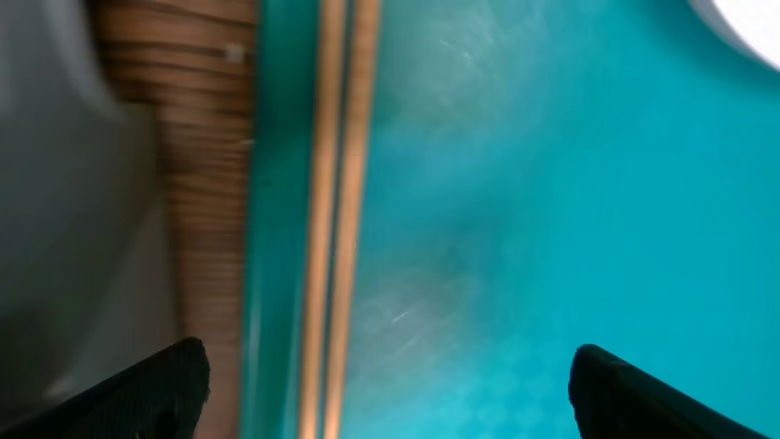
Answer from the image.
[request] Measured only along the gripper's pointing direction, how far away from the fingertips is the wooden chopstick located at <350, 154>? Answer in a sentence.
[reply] I'd say 6.0 centimetres.
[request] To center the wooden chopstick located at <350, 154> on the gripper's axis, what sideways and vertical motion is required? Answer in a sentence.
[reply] It's 1.3 centimetres left and 3.3 centimetres up in the gripper's frame.
